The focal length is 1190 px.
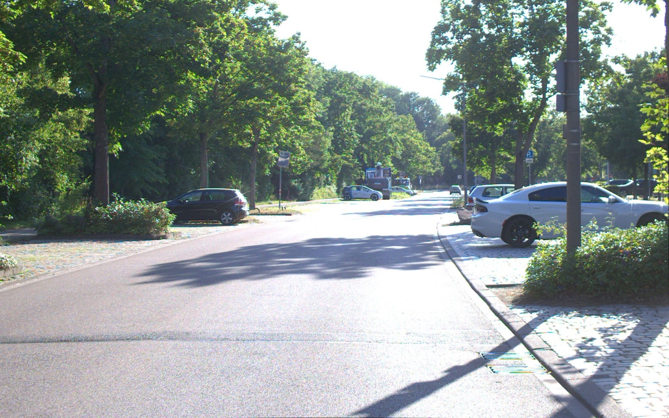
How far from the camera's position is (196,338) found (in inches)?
489

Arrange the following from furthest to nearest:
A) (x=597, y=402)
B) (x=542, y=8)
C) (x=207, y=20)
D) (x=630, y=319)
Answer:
1. (x=542, y=8)
2. (x=207, y=20)
3. (x=630, y=319)
4. (x=597, y=402)

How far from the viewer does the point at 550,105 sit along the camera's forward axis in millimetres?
44611

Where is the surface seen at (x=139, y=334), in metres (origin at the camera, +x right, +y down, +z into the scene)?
(-2.07, 1.38, 12.83)

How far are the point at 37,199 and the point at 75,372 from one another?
3781cm

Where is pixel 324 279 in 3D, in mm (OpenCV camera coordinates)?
(-129, 1223, 19578)

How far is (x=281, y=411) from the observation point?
837cm

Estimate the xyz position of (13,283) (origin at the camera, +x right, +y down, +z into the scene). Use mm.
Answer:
(-5320, 1308, 19939)

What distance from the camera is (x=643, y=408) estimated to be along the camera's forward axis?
818 cm

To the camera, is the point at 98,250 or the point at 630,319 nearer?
the point at 630,319

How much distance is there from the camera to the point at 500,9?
142ft

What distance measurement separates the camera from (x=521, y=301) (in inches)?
631

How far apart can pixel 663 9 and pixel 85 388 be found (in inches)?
439

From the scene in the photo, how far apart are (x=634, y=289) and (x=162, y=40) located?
20.4m

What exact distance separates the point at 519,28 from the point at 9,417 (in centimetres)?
3625

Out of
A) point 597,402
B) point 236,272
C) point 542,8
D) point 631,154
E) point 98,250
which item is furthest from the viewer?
point 631,154

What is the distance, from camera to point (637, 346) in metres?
11.4

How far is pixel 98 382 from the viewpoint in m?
9.60

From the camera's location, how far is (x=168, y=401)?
346 inches

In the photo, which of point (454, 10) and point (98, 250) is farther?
point (454, 10)

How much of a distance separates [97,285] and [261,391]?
35.4ft

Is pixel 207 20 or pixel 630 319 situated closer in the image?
pixel 630 319

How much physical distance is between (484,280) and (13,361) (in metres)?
10.0
